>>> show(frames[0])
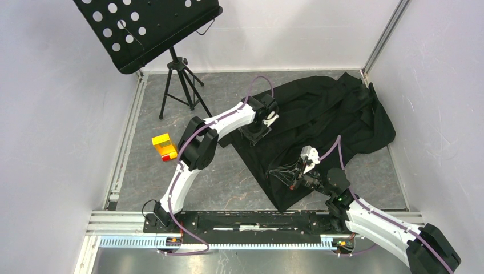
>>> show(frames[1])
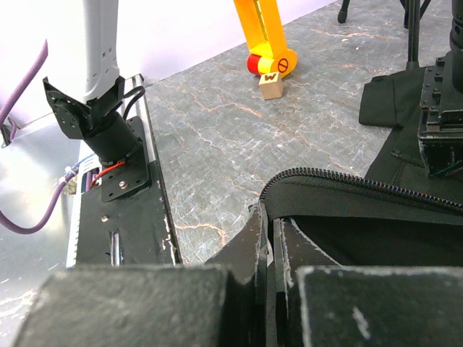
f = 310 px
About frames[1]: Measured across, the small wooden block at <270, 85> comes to 3.6 centimeters.
